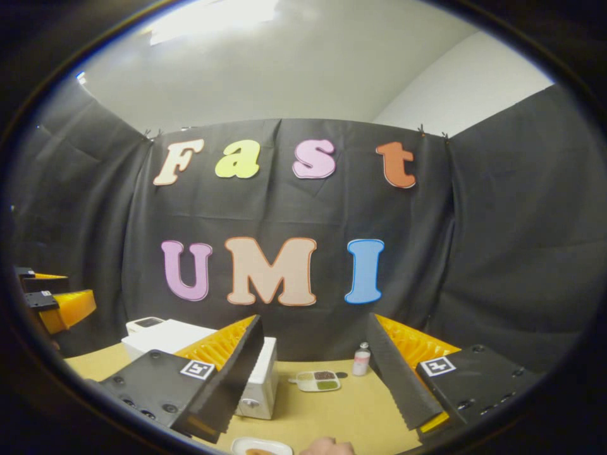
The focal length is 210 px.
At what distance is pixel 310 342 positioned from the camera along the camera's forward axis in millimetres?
758

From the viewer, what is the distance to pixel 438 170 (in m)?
0.844

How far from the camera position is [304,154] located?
0.901 m

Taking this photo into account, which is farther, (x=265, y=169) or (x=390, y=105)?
(x=390, y=105)

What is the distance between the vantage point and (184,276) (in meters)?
0.785

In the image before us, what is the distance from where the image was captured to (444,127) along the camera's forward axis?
89.9cm

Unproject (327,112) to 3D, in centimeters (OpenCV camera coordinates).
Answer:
(26.8, -156.4, 203.3)

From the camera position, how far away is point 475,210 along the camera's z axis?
65.1 centimetres

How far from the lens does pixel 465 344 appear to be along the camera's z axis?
0.511 metres

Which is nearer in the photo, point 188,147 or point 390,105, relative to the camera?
point 188,147

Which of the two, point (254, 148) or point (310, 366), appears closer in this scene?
point (310, 366)

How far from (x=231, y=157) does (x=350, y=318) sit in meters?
1.004

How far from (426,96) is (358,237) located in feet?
4.716

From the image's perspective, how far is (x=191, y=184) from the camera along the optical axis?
85.1 cm

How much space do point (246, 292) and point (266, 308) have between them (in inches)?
4.47

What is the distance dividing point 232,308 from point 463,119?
1.657 m

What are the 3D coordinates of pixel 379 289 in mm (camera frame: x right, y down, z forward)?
(331, 309, 808)

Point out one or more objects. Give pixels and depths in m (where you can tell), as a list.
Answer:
- table (339,411)
- small pink-capped bottle (361,360): 0.586 m
